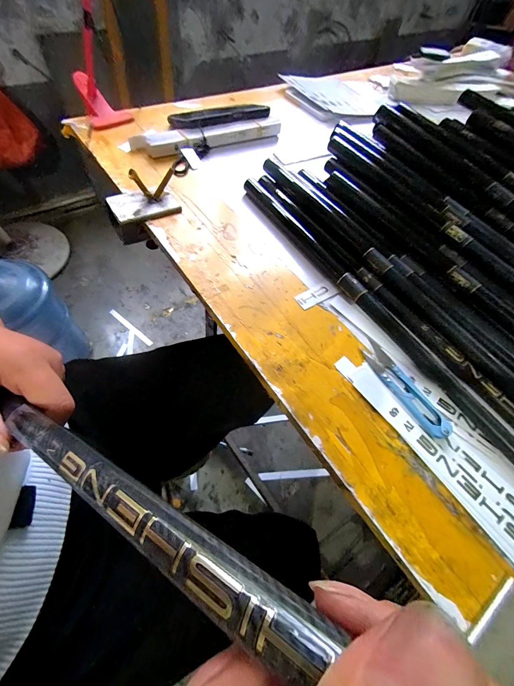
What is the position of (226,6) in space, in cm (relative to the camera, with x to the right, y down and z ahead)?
(-13.4, -137.4, 121.5)

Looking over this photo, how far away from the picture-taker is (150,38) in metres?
1.136

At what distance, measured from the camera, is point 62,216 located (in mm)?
1271

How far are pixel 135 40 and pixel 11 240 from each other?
914mm

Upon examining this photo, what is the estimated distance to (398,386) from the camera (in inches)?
11.31

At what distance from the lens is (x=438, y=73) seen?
0.641 metres

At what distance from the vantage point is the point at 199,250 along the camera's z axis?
348 mm

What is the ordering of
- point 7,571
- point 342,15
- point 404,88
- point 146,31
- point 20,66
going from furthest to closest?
point 342,15
point 146,31
point 20,66
point 404,88
point 7,571

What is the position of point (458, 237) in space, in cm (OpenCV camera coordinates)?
(22.2, -11.7, 35.1)

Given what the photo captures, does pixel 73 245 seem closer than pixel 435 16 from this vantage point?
Yes

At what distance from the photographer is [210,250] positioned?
352mm

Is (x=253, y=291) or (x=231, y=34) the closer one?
(x=253, y=291)

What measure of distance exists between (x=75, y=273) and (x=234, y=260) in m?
1.099

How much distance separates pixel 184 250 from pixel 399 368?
26.3cm

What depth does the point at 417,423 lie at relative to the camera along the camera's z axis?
0.273 meters

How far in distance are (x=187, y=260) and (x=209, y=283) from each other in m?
0.043

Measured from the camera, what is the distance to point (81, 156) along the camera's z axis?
124.4cm

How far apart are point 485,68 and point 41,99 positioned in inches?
56.21

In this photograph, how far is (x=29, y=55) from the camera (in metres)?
0.963

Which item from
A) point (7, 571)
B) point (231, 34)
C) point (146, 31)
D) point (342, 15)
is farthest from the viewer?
point (342, 15)

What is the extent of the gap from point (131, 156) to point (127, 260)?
887 mm

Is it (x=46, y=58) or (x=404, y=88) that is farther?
(x=46, y=58)

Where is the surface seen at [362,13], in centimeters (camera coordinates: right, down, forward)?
(53.5, -171.0, 160.1)
